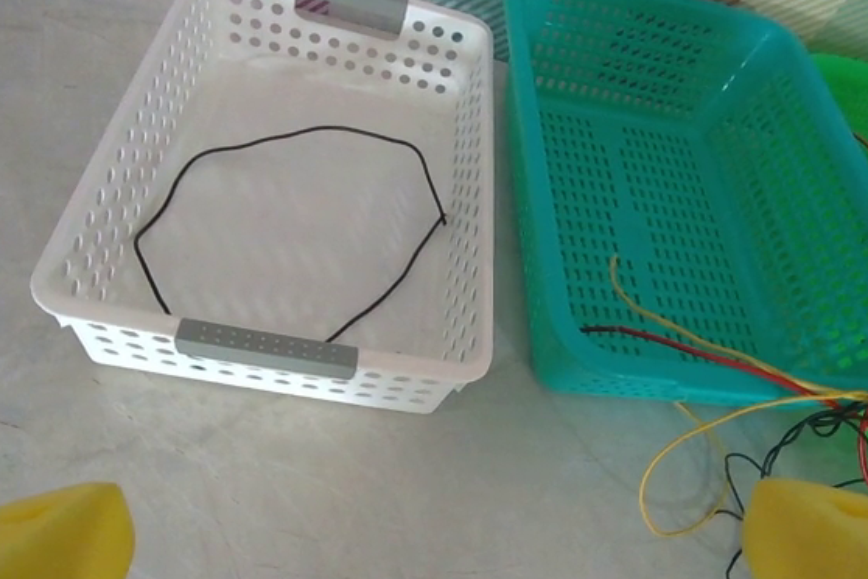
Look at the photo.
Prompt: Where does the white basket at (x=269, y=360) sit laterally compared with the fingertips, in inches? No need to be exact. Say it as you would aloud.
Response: Left three inches.

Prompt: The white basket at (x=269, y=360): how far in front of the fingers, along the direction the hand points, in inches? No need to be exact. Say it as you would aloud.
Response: Six inches.

